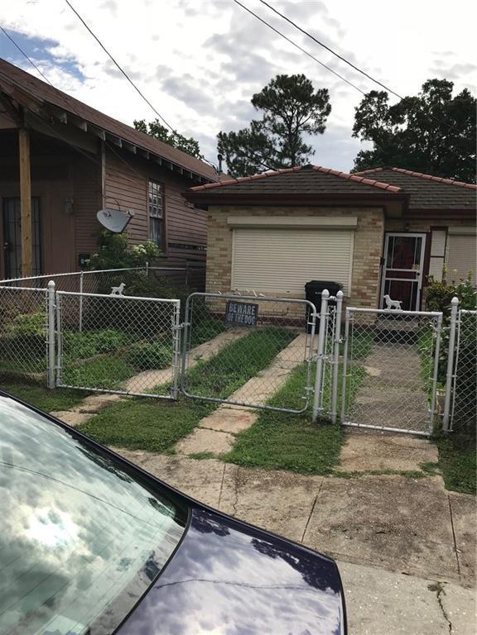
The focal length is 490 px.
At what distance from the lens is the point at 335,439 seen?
468cm

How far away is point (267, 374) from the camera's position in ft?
23.4

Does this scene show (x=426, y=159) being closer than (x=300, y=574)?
No

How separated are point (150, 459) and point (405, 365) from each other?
205 inches

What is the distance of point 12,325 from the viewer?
7496 mm

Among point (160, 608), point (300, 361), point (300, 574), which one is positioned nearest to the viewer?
point (160, 608)

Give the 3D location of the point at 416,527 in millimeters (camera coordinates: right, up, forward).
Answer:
(1177, -1389, 3230)

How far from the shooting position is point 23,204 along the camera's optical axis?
29.3 ft

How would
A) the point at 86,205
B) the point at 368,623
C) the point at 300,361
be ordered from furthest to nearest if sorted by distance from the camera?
the point at 86,205
the point at 300,361
the point at 368,623

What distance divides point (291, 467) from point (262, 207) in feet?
26.9

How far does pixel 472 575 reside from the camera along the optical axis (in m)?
2.79

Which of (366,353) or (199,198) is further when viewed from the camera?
(199,198)

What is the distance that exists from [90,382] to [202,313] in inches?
194

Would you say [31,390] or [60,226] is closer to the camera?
[31,390]

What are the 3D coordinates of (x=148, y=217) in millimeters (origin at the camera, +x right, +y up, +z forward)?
(-2412, 2679, 13156)

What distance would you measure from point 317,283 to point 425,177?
635 centimetres

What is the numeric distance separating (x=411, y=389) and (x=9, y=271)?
10189 millimetres

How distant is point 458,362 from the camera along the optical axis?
186 inches

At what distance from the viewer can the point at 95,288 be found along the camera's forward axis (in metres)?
9.92

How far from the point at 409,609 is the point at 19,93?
967 cm

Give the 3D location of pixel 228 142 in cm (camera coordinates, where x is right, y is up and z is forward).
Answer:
(-67, 1137, 3180)

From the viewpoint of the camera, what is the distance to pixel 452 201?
12461 millimetres

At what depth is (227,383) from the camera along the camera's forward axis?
6.59 meters
